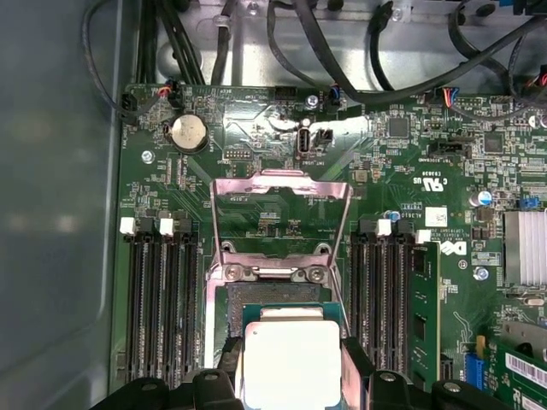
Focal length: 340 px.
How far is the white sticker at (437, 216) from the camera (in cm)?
21.0
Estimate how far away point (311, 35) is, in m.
0.145
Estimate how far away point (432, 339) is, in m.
0.165
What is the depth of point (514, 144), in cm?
20.3
